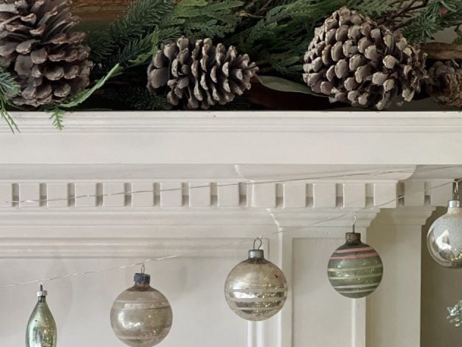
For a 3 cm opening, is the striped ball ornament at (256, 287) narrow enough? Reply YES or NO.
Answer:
NO.
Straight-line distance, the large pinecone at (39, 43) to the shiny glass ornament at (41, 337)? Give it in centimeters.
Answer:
roughly 28.2 cm
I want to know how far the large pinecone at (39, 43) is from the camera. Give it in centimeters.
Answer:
Close to 90.9 cm.
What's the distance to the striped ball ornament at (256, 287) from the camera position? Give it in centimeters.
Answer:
It's about 100.1 cm away.
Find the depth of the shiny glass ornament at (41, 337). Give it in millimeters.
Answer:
It's roughly 1006 mm from the lens.
